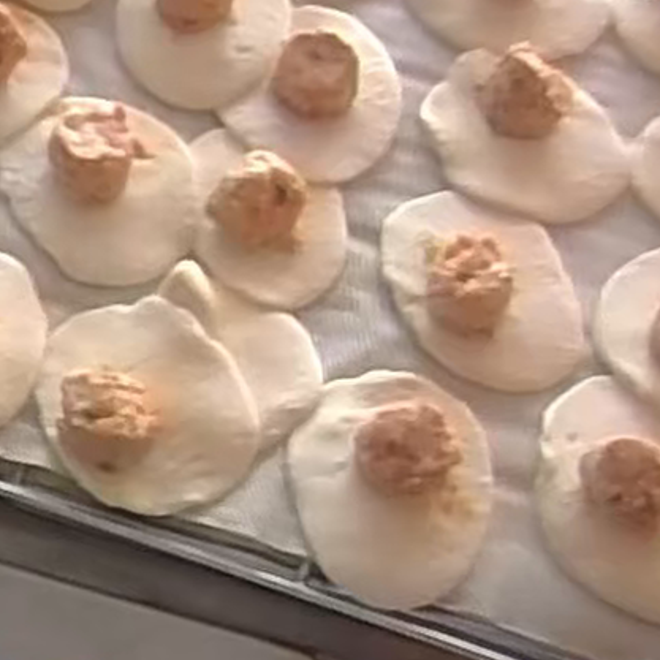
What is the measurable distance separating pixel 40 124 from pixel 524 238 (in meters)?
0.242

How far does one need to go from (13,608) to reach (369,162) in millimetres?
275

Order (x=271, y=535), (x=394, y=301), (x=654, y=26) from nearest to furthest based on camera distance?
1. (x=271, y=535)
2. (x=394, y=301)
3. (x=654, y=26)

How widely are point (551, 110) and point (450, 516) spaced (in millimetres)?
206

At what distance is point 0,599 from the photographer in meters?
0.554

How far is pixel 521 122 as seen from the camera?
626mm

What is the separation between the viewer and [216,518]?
541mm

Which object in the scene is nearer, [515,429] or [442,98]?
[515,429]

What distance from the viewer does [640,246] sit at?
62.0 centimetres

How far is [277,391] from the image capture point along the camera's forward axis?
563 millimetres

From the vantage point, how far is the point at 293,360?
0.572 m

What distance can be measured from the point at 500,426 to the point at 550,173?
13.4 centimetres

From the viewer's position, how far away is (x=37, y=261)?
588mm

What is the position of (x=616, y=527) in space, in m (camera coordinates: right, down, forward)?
(0.123, 0.086, 0.552)

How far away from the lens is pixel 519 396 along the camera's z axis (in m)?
0.584

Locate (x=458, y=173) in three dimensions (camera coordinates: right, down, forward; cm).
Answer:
(6.2, -7.6, 62.6)

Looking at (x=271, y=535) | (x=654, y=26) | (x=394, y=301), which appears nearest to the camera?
(x=271, y=535)

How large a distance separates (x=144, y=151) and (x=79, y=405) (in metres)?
0.138

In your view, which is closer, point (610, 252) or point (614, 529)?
point (614, 529)

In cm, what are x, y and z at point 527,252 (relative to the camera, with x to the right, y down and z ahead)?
(9.2, -3.6, 60.2)

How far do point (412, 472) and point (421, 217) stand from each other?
140mm

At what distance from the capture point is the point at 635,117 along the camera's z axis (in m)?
0.664

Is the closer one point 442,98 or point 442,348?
point 442,348
